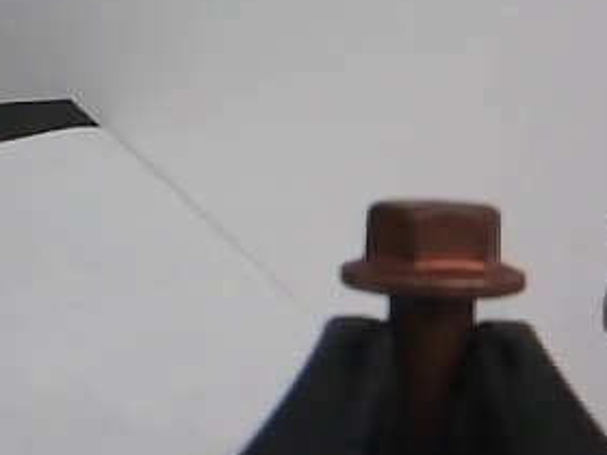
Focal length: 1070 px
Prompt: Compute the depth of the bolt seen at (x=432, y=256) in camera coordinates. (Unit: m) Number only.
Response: 0.109

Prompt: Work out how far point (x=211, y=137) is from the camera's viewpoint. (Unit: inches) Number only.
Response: 34.4

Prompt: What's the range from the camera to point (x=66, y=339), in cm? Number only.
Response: 67.3

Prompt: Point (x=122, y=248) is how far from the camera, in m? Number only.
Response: 0.788

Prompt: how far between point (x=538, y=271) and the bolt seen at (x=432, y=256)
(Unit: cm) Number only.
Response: 67.4

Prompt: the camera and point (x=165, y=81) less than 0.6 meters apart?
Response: No

